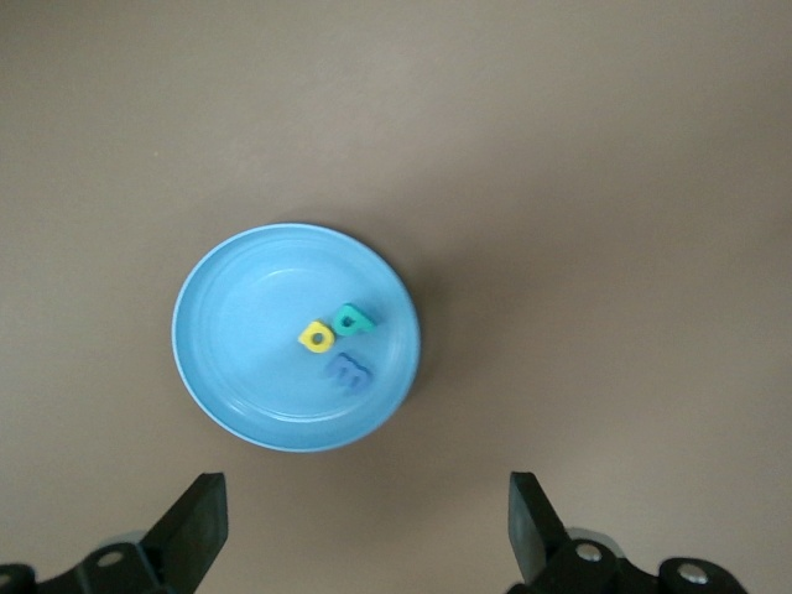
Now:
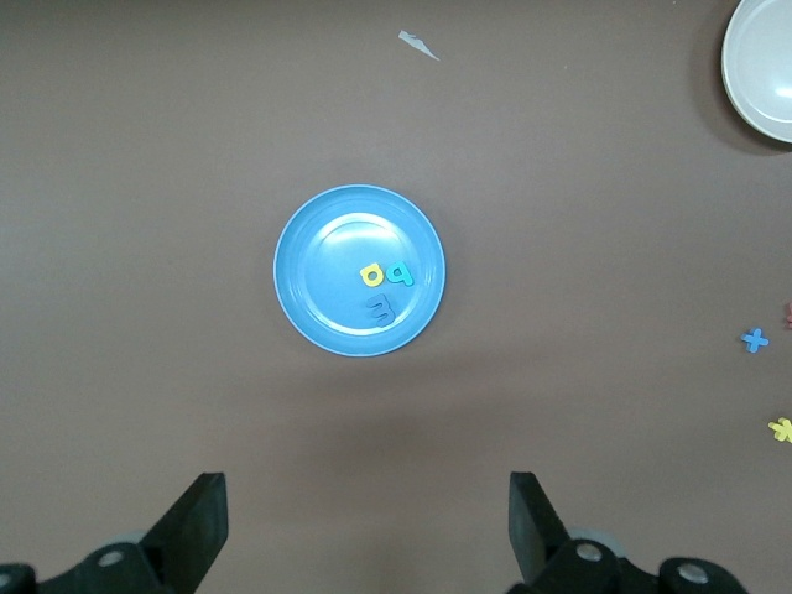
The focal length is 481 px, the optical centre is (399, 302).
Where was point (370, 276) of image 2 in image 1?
[315, 340]
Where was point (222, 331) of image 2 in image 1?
[161, 466]
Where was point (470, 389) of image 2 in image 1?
[497, 423]
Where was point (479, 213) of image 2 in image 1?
[429, 198]
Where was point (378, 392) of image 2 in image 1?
[383, 468]
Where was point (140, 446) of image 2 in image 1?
out of view
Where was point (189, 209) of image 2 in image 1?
[43, 338]
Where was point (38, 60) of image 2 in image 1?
out of view
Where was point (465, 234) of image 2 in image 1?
[421, 234]
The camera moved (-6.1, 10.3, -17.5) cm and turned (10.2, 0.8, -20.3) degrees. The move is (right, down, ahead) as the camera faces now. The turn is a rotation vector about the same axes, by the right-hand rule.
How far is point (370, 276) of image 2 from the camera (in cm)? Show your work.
Match in image 1: (315, 340)
Lens distortion: small
With the camera's turn undone = (315, 340) rotated by (-10.2, -0.8, 20.3) degrees = (283, 393)
Shift in y = 393 - 276 = 117 px
Pixels from centre = 393 - 302 = 91 px
Depth = (focal length · move down - pixels from centre · move ahead) / shift = (481 · 10.3 - 91 · (-17.5)) / 117 = (4954.3 - (-1592.5)) / 117 = 6546.8 / 117 = 56.0 cm
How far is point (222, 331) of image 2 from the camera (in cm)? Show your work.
Match in image 1: (161, 466)
Lens distortion: small
With the camera's turn undone = (161, 466) rotated by (-10.2, -0.8, 20.3) degrees = (76, 464)
Shift in x = 76 - 222 = -146 px
Pixels from centre = 76 - 399 = -323 px
Depth = (focal length · move right - pixels from centre · move ahead) / shift = (481 · (-6.1) - (-323) · (-17.5)) / (-146) = (-2934.1 - 5652.5) / (-146) = -8586.6 / (-146) = 58.8 cm
